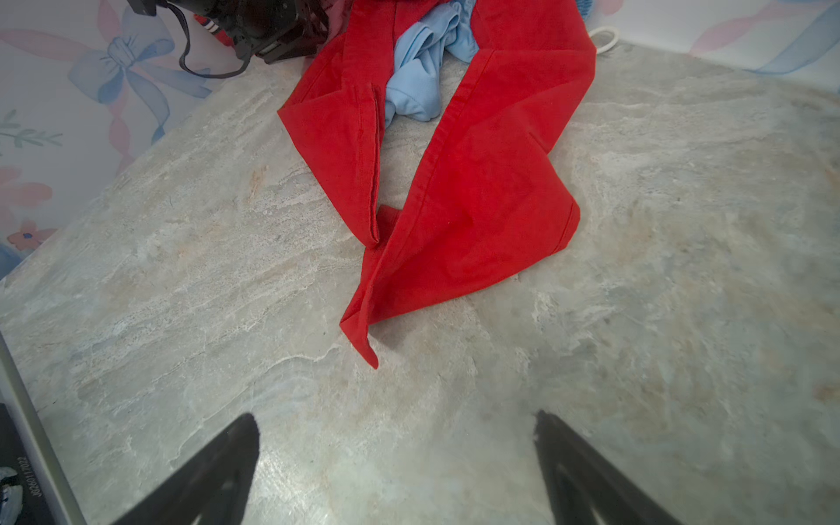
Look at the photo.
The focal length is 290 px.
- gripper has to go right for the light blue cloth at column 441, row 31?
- Yes
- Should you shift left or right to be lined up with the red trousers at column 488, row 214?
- Right
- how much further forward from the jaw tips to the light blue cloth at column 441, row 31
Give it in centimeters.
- 37.3 cm
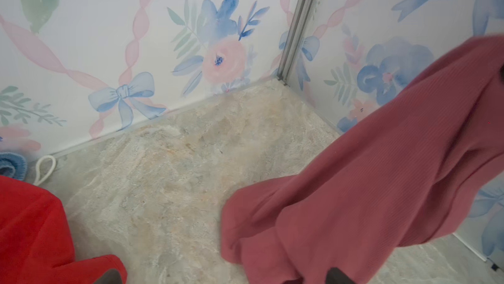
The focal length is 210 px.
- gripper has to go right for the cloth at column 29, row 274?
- No
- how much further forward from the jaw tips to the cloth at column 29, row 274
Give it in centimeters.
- 12.7 cm
